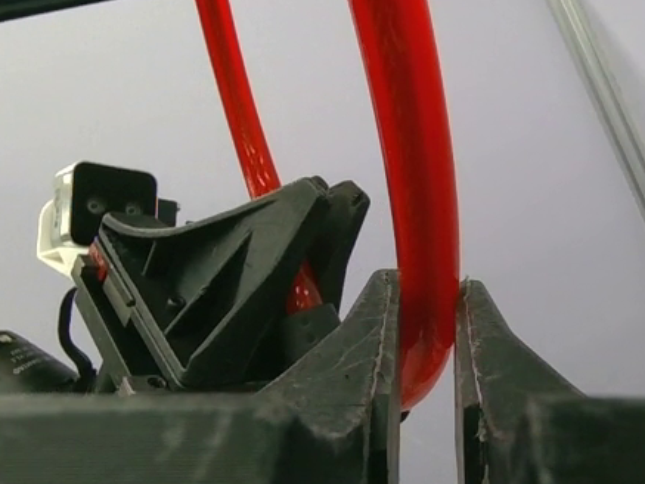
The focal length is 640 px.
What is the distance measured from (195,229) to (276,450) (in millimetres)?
217

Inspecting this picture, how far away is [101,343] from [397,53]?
0.657 feet

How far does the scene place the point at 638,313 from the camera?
2.583ft

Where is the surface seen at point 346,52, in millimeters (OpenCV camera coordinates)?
(30, -230, 776)

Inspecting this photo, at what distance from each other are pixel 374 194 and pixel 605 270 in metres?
0.33

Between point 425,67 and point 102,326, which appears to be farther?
point 102,326

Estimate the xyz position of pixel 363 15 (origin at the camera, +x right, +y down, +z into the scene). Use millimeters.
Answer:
(7, -36, 101)

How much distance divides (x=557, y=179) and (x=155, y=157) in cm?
48.7

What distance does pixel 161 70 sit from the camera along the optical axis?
734 millimetres

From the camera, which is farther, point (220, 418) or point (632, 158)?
point (632, 158)

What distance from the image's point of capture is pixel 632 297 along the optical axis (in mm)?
789

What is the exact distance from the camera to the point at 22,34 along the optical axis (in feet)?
2.36

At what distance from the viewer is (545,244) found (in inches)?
30.75

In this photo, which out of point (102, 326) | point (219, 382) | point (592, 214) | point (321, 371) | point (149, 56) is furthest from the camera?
point (592, 214)

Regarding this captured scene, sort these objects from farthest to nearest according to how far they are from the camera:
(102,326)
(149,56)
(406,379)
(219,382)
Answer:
(149,56) → (102,326) → (219,382) → (406,379)

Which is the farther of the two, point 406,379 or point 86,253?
point 86,253

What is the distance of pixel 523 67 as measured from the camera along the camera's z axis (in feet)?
2.69

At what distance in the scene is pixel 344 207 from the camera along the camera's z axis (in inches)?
8.81

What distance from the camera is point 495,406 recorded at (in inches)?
2.96

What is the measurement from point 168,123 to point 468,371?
673mm

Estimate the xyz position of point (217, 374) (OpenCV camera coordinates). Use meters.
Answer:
(-0.035, 0.045, 0.231)

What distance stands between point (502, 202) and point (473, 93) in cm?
14.8

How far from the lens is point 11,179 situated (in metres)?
0.69
